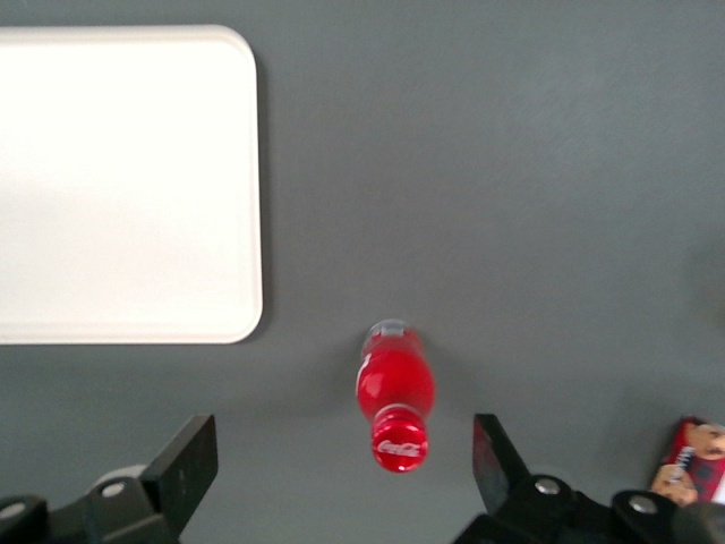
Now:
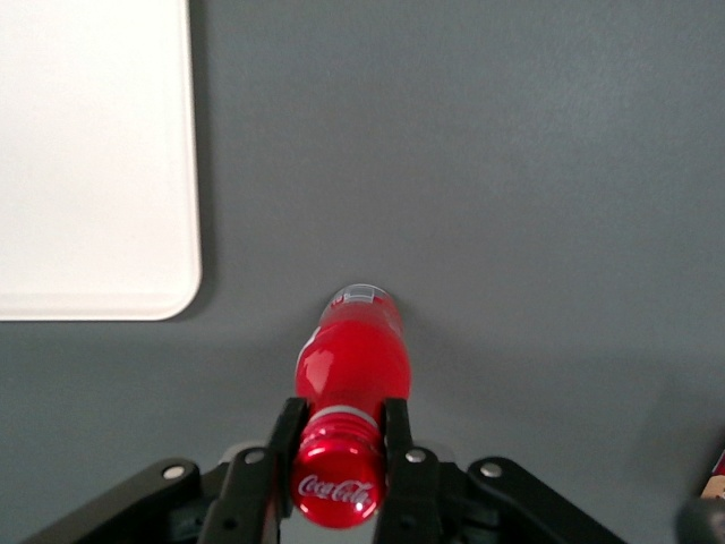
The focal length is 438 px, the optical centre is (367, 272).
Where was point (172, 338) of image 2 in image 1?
[238, 357]
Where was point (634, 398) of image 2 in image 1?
[598, 403]
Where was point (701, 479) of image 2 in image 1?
[654, 467]
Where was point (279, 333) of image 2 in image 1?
[320, 353]
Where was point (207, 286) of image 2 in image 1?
[266, 317]
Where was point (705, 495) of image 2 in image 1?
[657, 480]
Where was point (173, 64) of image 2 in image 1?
[244, 153]
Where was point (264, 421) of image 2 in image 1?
[308, 422]
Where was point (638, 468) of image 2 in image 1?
[603, 459]
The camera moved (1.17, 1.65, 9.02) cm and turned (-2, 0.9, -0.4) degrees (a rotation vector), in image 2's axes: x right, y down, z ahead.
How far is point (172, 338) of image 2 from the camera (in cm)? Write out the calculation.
In image 1: (238, 357)
Lens distortion: small
Corrected for the turn = (238, 357) rotated by (2, -0.9, 0.4) degrees = (231, 341)
Shift in x = 231 − 172 = 59 px
Pixels from centre = 231 − 367 = -136 px
Depth = (focal length × move right − pixels from centre × move ahead) / shift = (438 × 1.17 − (-136) × 9.02) / 59 = (512.46 − (-1226.72)) / 59 = 1739.18 / 59 = 29.5 cm
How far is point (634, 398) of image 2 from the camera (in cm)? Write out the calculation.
In image 1: (598, 403)
Lens distortion: small
Corrected for the turn = (598, 403) rotated by (2, -0.9, 0.4) degrees = (586, 387)
Shift in x = 586 − 634 = -48 px
Pixels from centre = 586 − 367 = 219 px
Depth = (focal length × move right − pixels from centre × move ahead) / shift = (438 × 1.17 − 219 × 9.02) / (-48) = (512.46 − 1975.38) / (-48) = -1462.92 / (-48) = 30.5 cm
